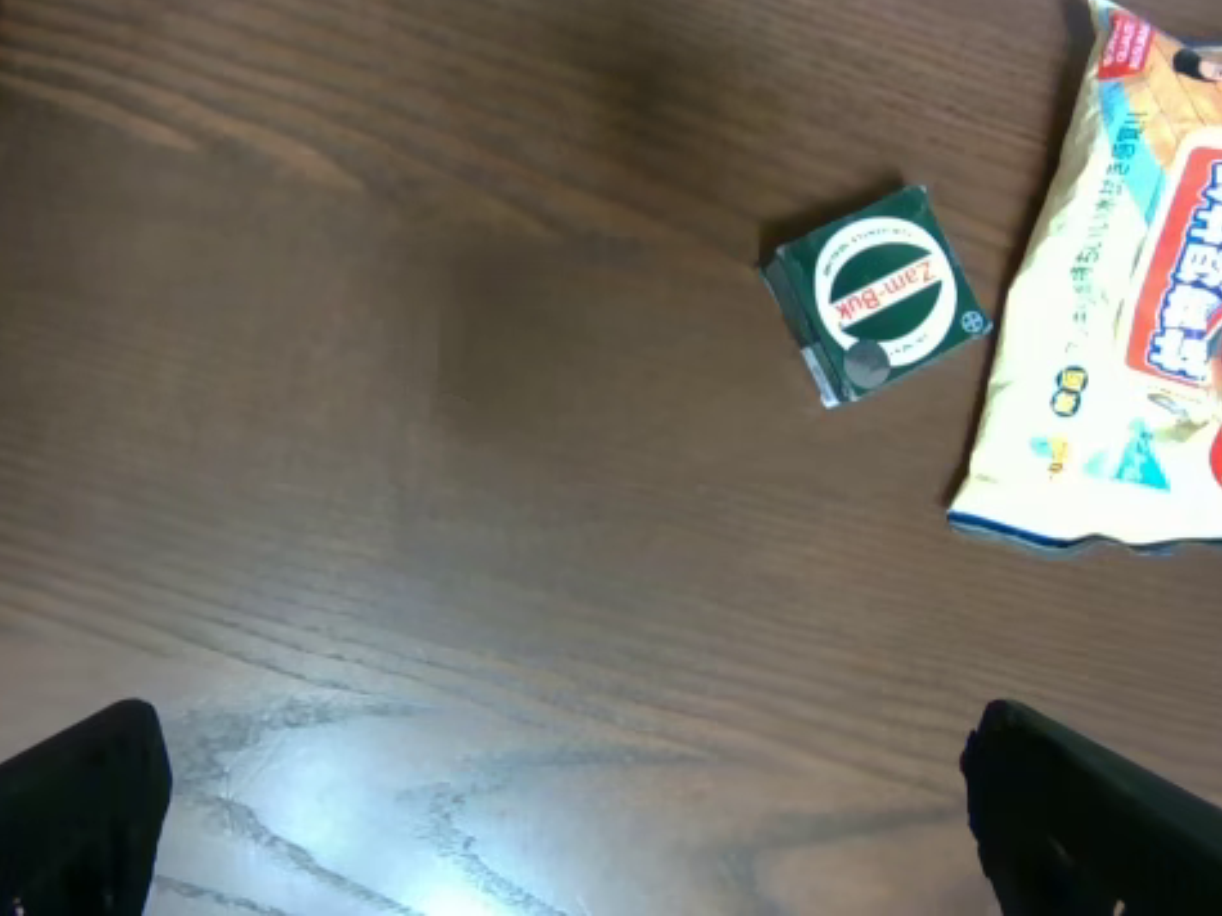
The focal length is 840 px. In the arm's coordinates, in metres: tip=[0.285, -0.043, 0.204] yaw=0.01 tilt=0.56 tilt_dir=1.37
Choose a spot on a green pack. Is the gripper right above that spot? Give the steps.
Green pack: at (870, 286)
Spot straight below the gripper: (478, 600)
Gap right in the picture ≈ 0.138 m
Gap up in the picture ≈ 0.117 m
Picture right, in the arm's axes = (cos(yaw), sin(yaw)) = (cos(0.01), sin(0.01)) = (1.000, 0.010)
Picture up, in the arm's axes = (-sin(yaw), cos(yaw)) = (-0.010, 1.000)
Move = gap right × picture right + gap up × picture up = 0.138 × (1.000, 0.010) + 0.117 × (-0.010, 1.000) = (0.137, 0.118) m
Target = tip + move = (0.285, -0.043) + (0.137, 0.118) = (0.422, 0.075) m
Length of the move = √(0.137² + 0.118²) = 0.181 m
Lined up (within 0.02 m)? 0.181 ≥ 0.02, so no
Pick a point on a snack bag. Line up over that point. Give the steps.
Snack bag: at (1197, 274)
Spot straight below the gripper: (478, 600)
Gap right in the picture ≈ 0.245 m
Gap up in the picture ≈ 0.119 m
Picture right, in the arm's axes = (cos(yaw), sin(yaw)) = (cos(0.01), sin(0.01)) = (1.000, 0.010)
Picture up, in the arm's axes = (-sin(yaw), cos(yaw)) = (-0.010, 1.000)
Move = gap right × picture right + gap up × picture up = 0.245 × (1.000, 0.010) + 0.119 × (-0.010, 1.000) = (0.244, 0.121) m
Target = tip + move = (0.285, -0.043) + (0.244, 0.121) = (0.529, 0.078) m
Length of the move = √(0.244² + 0.121²) = 0.272 m
Lined up before moving (within 0.02 m)? 0.272 ≥ 0.02, so no
